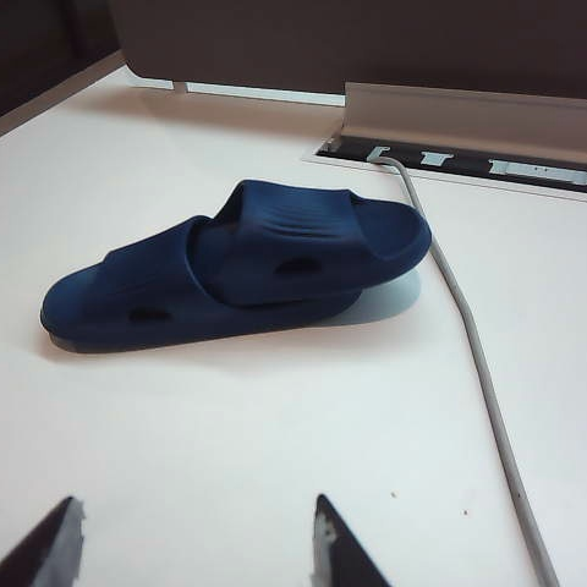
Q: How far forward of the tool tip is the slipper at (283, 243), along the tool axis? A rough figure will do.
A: 31 cm
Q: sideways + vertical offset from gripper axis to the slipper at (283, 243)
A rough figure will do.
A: 3 cm to the right and 10 cm down
